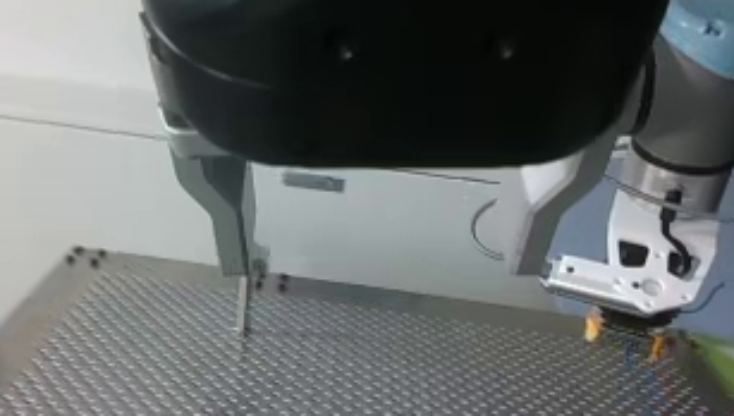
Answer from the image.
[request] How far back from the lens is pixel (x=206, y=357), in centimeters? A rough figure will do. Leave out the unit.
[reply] 75
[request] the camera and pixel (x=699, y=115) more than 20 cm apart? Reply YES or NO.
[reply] YES
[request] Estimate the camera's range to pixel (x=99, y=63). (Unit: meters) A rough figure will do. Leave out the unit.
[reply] 1.54
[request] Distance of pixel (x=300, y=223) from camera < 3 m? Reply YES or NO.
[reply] YES
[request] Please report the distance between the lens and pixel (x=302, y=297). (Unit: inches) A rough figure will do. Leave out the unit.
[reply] 36
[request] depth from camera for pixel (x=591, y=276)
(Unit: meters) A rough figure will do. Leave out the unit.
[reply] 0.55
